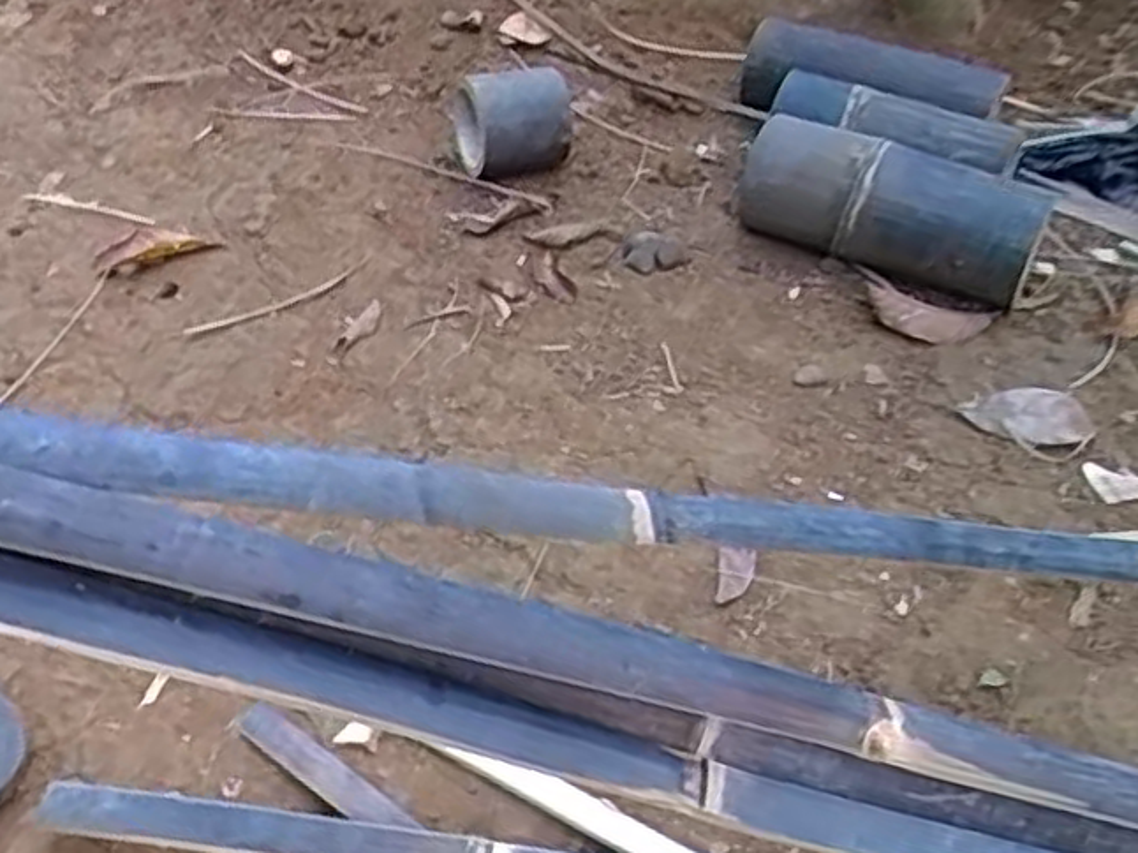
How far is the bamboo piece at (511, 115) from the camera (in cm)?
104.0
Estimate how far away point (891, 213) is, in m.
0.874
